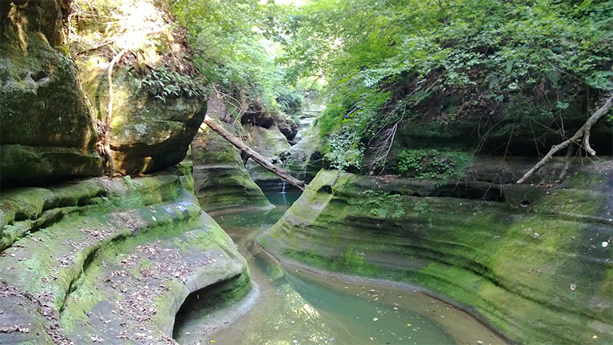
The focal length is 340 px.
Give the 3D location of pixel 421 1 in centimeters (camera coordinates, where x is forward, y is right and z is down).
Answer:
(804, 267, -398)

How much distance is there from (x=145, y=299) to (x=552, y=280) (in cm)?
643

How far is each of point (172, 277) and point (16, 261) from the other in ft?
8.63

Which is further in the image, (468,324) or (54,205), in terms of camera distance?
(468,324)

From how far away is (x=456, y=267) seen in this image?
7.87 meters

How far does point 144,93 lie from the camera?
7824mm

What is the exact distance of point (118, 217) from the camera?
247 inches

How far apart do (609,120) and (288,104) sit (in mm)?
27455

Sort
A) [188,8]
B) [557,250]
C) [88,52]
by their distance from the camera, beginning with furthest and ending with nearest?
[188,8] → [88,52] → [557,250]

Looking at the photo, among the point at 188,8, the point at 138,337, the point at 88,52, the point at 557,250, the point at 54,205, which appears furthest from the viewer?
the point at 188,8

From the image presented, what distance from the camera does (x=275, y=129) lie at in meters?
27.9

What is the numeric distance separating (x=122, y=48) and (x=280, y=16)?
5.48 metres

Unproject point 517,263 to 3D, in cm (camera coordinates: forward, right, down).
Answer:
(648, 397, 171)

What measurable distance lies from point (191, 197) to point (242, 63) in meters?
8.56

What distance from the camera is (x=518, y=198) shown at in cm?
725

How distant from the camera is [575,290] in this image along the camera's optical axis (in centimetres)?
542

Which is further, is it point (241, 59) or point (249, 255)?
point (241, 59)

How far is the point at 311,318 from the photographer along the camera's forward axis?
269 inches

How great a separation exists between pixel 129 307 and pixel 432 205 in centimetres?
700

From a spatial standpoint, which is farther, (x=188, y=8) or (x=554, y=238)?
(x=188, y=8)

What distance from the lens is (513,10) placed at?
23.7ft

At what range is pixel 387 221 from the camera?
9203mm

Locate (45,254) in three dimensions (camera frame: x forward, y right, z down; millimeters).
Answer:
(3844, -2909, 918)
